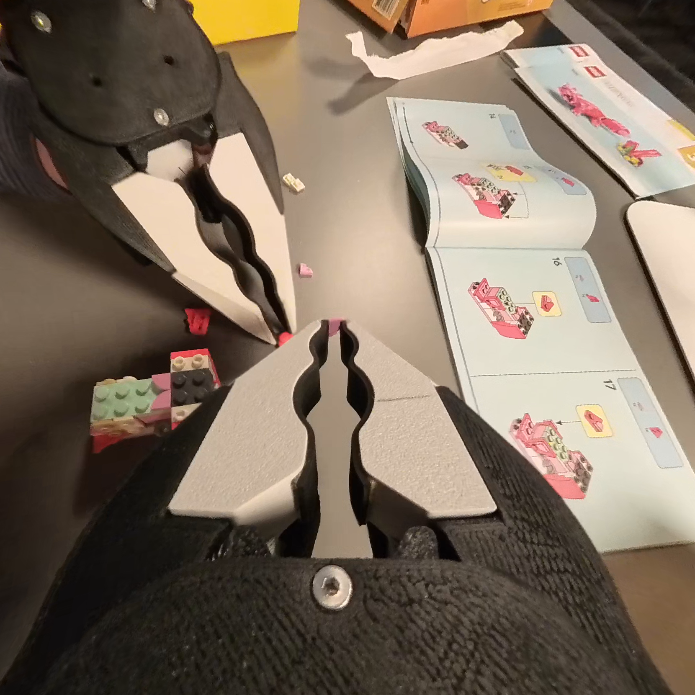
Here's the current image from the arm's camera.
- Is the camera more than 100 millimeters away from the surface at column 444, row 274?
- Yes
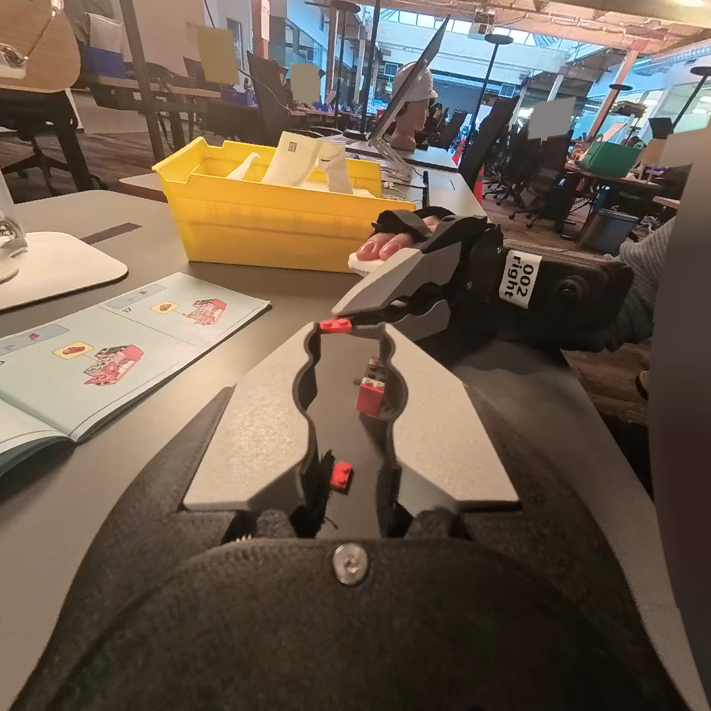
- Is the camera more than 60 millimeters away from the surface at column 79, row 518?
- Yes
